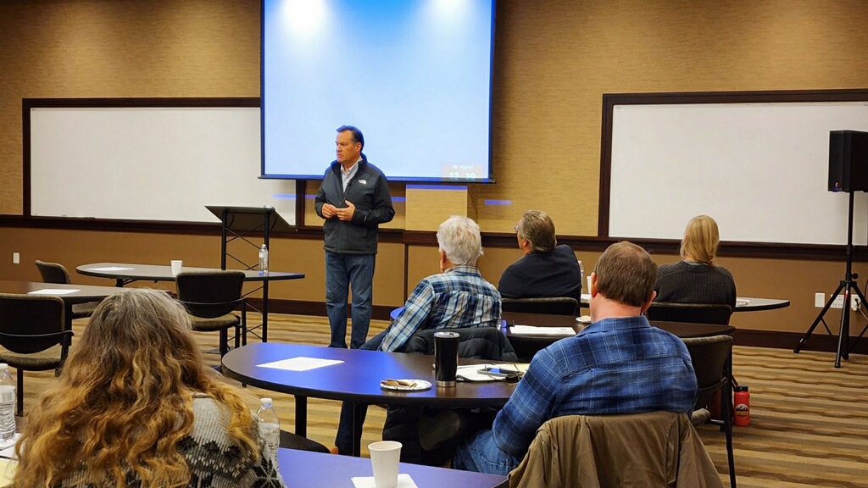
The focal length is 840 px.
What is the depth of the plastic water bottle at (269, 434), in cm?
198.0
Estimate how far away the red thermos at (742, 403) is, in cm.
503.1
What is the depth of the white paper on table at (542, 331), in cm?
381.4
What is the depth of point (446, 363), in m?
2.693
